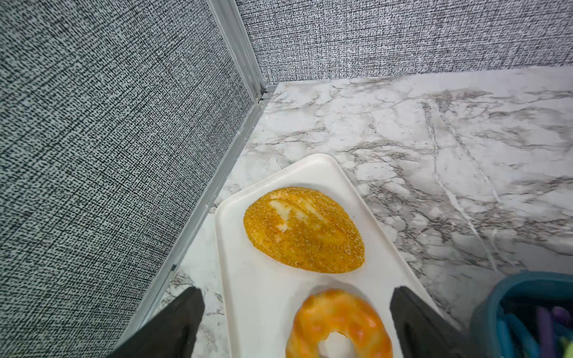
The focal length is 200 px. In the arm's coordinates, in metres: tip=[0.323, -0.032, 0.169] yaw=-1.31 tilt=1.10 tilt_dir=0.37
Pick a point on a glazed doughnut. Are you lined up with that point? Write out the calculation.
Glazed doughnut: at (333, 311)
Where the gripper would land if lowered vertically: (322, 317)
Gap right in the image ≈ 0.012 m
Gap up in the image ≈ 0.005 m
Image right, in the arm's axes = (cos(yaw), sin(yaw)) = (cos(-1.31), sin(-1.31)) = (0.258, -0.966)
Image up, in the arm's axes = (-sin(yaw), cos(yaw)) = (0.966, 0.258)
Move = gap right * image right + gap up * image up = 0.012 * (0.258, -0.966) + 0.005 * (0.966, 0.258) = (0.008, -0.010) m
Target = tip + move = (0.323, -0.032) + (0.008, -0.010) = (0.331, -0.042) m
Length of the move = sqrt(0.008^2 + (-0.010)^2) = 0.013 m
Lined up (within 0.02 m)? 0.013 < 0.02, so yes
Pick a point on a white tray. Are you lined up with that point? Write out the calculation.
White tray: at (267, 288)
Where the gripper would land if lowered vertically: (322, 317)
Gap right in the image ≈ -0.070 m
Gap up in the image ≈ 0.032 m
Image right, in the arm's axes = (cos(yaw), sin(yaw)) = (cos(-1.31), sin(-1.31)) = (0.258, -0.966)
Image up, in the arm's axes = (-sin(yaw), cos(yaw)) = (0.966, 0.258)
Move = gap right * image right + gap up * image up = -0.070 * (0.258, -0.966) + 0.032 * (0.966, 0.258) = (0.013, 0.076) m
Target = tip + move = (0.323, -0.032) + (0.013, 0.076) = (0.336, 0.044) m
Length of the move = sqrt(0.013^2 + 0.076^2) = 0.077 m
Lined up (within 0.02 m)? 0.077 >= 0.02, so no
